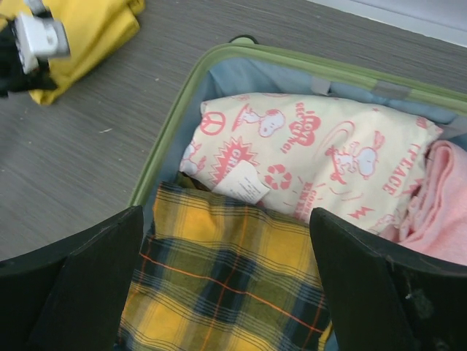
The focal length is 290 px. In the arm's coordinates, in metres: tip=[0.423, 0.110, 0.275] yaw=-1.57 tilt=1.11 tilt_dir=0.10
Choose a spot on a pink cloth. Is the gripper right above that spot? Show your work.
Pink cloth: pixel (433, 228)
Spot straight below the gripper: (259, 230)
Error right in the image ≈ 0.178 m
Error up in the image ≈ -0.001 m
Image right, in the arm's axes = (cos(yaw), sin(yaw)) = (cos(-1.57), sin(-1.57)) = (0.001, -1.000)
Image up, in the arm's axes = (-sin(yaw), cos(yaw)) = (1.000, 0.001)
Move = error right × image right + error up × image up = 0.178 × (0.001, -1.000) + (-0.001) × (1.000, 0.001) = (-0.001, -0.178) m
New position = tip + move = (0.423, 0.110) + (-0.001, -0.178) = (0.422, -0.068) m
Distance to move = √((-0.001)² + (-0.178)²) = 0.178 m
Lined up (within 0.02 m)? 0.178 ≥ 0.02, so no
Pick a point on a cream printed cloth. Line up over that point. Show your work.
Cream printed cloth: pixel (347, 157)
Spot straight below the gripper: (259, 230)
Error right in the image ≈ 0.096 m
Error up in the image ≈ 0.072 m
Image right, in the arm's axes = (cos(yaw), sin(yaw)) = (cos(-1.57), sin(-1.57)) = (0.001, -1.000)
Image up, in the arm's axes = (-sin(yaw), cos(yaw)) = (1.000, 0.001)
Move = error right × image right + error up × image up = 0.096 × (0.001, -1.000) + 0.072 × (1.000, 0.001) = (0.072, -0.096) m
New position = tip + move = (0.423, 0.110) + (0.072, -0.096) = (0.495, 0.014) m
Distance to move = √(0.072² + (-0.096)²) = 0.120 m
Lined up to begin with (within 0.02 m)? 0.120 ≥ 0.02, so no
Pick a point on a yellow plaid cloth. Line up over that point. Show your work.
Yellow plaid cloth: pixel (226, 281)
Spot straight below the gripper: (259, 230)
Error right in the image ≈ -0.038 m
Error up in the image ≈ -0.054 m
Image right, in the arm's axes = (cos(yaw), sin(yaw)) = (cos(-1.57), sin(-1.57)) = (0.001, -1.000)
Image up, in the arm's axes = (-sin(yaw), cos(yaw)) = (1.000, 0.001)
Move = error right × image right + error up × image up = -0.038 × (0.001, -1.000) + (-0.054) × (1.000, 0.001) = (-0.054, 0.038) m
New position = tip + move = (0.423, 0.110) + (-0.054, 0.038) = (0.369, 0.148) m
Distance to move = √((-0.054)² + 0.038²) = 0.066 m
Lined up to begin with (within 0.02 m)? 0.066 ≥ 0.02, so no
